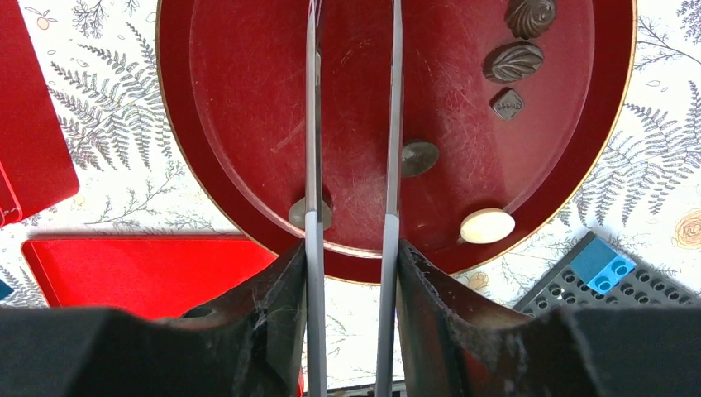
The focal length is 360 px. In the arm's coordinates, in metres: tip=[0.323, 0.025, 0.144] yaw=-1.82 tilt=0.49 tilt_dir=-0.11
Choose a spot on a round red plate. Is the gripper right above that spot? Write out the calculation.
Round red plate: at (514, 165)
Spot straight below the gripper: (367, 158)
Offset right in the image ≈ 0.110 m
Offset up in the image ≈ -0.004 m
Image right, in the arm's axes = (cos(yaw), sin(yaw)) = (cos(-1.82), sin(-1.82)) = (-0.247, -0.969)
Image up, in the arm's axes = (-sin(yaw), cos(yaw)) = (0.969, -0.247)
Move = offset right × image right + offset up × image up = 0.110 × (-0.247, -0.969) + (-0.004) × (0.969, -0.247) = (-0.031, -0.106) m
Goal = tip + move = (0.323, 0.025) + (-0.031, -0.106) = (0.292, -0.081) m
Length of the move = √((-0.031)² + (-0.106)²) = 0.110 m
Lined up (within 0.02 m)? 0.110 ≥ 0.02, so no
